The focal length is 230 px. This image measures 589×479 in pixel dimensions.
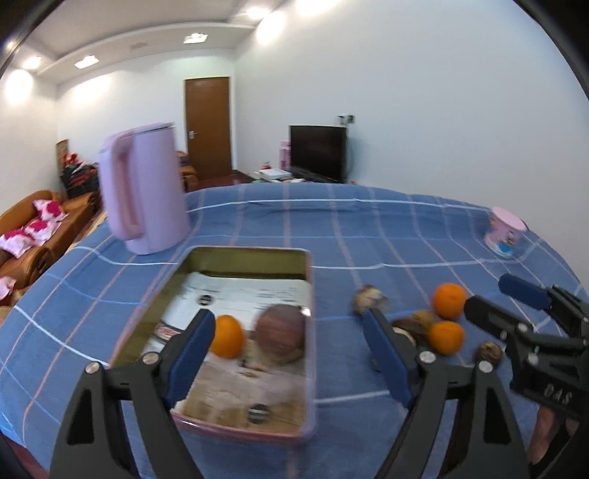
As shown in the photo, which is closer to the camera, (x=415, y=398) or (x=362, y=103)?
(x=415, y=398)

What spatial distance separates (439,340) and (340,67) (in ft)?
6.63

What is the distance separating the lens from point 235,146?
4.02 metres

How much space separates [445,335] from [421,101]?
1.42 meters

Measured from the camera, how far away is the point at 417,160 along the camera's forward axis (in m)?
1.14

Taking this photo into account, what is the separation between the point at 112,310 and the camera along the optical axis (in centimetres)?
21.6

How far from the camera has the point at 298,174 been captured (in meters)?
2.07

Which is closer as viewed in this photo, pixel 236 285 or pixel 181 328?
pixel 181 328

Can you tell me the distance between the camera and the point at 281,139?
2482 millimetres

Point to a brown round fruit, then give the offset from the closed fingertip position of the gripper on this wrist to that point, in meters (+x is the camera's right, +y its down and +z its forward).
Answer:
(282,334), offset (-0.004, 0.027, 0.032)

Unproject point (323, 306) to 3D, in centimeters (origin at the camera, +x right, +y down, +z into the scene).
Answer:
(3.9, 6.1, 24.6)

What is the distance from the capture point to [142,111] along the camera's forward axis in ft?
8.98

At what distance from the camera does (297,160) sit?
80.26 inches

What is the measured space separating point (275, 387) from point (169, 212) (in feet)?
1.04

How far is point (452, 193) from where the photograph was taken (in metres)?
0.99

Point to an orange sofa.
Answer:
(69, 228)

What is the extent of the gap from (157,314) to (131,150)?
241 millimetres

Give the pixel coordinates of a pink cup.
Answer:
(504, 230)

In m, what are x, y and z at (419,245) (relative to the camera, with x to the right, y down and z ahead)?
(0.241, -0.011, 0.364)

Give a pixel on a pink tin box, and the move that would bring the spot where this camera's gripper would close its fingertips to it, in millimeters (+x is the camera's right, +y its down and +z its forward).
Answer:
[250,251], offset (-44, -35, 135)

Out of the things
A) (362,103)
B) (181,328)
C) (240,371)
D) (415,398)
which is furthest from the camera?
(362,103)

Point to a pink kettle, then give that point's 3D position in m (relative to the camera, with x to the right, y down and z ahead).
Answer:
(144,192), at (-0.224, -0.093, 0.290)
